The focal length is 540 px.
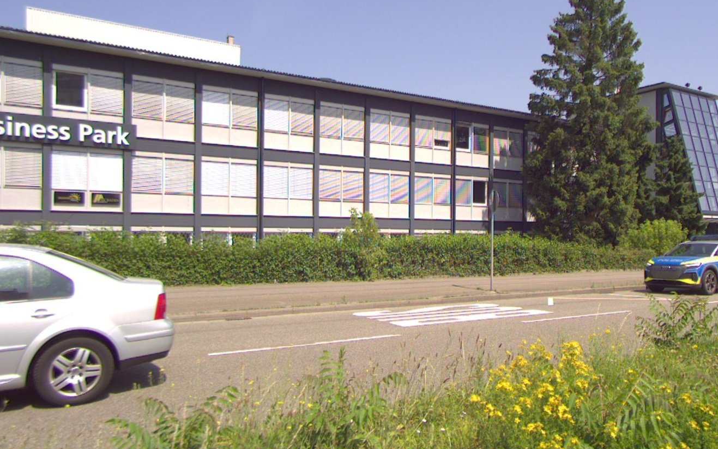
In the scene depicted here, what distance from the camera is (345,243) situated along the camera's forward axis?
17647 millimetres

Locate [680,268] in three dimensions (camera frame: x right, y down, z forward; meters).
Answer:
(9.80, 1.27, 15.71)

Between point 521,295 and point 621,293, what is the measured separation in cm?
289

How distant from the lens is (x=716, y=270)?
15786mm

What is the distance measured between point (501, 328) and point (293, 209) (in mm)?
22834

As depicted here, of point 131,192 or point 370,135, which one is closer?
point 131,192

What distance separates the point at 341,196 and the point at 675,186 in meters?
21.1

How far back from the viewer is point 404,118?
34.0 meters

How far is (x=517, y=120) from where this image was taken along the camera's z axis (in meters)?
38.3

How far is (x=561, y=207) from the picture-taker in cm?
3125

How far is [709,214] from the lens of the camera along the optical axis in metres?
38.4

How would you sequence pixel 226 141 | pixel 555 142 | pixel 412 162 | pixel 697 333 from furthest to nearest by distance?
pixel 412 162, pixel 555 142, pixel 226 141, pixel 697 333

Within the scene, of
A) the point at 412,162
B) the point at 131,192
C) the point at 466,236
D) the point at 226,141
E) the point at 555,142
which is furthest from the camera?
the point at 412,162

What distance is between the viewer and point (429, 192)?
3483cm

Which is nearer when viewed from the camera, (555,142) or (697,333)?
(697,333)

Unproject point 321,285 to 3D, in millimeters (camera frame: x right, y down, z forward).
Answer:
(-1009, 1601, 14856)

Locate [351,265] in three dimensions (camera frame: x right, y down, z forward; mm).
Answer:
(-213, 1302, 17568)

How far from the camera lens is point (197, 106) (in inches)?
1107

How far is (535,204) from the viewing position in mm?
32137

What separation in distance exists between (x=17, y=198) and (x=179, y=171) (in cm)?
688

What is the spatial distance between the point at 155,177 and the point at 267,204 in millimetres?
5789

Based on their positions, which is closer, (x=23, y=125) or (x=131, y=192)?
(x=23, y=125)

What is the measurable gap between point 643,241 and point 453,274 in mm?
13089
